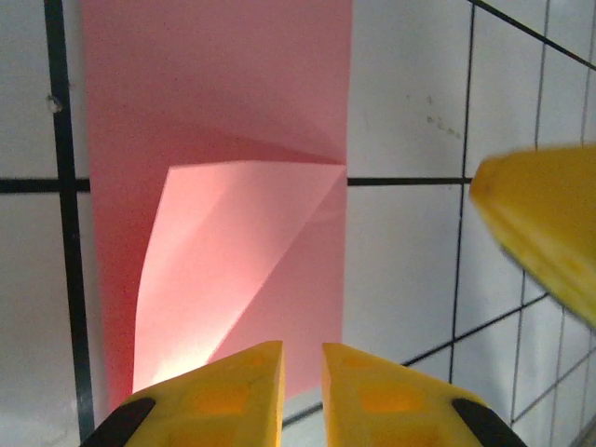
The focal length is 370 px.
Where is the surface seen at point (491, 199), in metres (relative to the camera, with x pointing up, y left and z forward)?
(0.007, -0.056, 0.105)

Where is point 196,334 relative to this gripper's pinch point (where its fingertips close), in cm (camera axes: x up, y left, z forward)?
(-0.3, 3.5, 3.1)

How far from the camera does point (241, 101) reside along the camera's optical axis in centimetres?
12.5

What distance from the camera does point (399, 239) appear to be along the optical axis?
18.6 cm

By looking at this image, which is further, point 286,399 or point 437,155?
point 437,155

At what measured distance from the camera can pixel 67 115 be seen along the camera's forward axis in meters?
0.096

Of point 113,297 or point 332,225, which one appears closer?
point 113,297

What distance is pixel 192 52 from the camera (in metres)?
0.114

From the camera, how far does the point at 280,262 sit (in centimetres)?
14.3

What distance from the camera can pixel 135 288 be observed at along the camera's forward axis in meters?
0.111

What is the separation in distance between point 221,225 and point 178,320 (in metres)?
0.034

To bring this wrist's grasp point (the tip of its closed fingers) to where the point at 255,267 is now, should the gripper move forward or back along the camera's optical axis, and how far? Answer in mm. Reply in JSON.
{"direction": "forward", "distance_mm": 43}

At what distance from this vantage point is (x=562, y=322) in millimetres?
352

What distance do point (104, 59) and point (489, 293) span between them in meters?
0.257

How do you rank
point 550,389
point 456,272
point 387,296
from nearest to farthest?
1. point 387,296
2. point 456,272
3. point 550,389

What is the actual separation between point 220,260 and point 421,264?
119 millimetres

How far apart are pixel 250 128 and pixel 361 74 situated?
0.201ft

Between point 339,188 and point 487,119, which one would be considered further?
point 487,119

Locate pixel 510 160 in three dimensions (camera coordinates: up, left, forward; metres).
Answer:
(0.018, -0.059, 0.100)

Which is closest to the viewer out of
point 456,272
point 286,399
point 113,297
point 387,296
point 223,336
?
point 113,297

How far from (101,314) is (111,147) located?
4.8 cm

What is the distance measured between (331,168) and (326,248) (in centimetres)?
3.4

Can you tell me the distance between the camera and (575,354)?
39.1 centimetres

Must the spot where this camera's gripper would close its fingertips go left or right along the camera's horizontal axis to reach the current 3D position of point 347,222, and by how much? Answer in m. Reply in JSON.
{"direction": "right", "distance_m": 0.021}

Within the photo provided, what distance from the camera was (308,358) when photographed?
0.516ft

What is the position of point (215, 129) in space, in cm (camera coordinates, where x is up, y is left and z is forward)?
(3.2, 2.7, 12.1)

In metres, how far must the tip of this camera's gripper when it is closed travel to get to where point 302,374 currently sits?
0.069
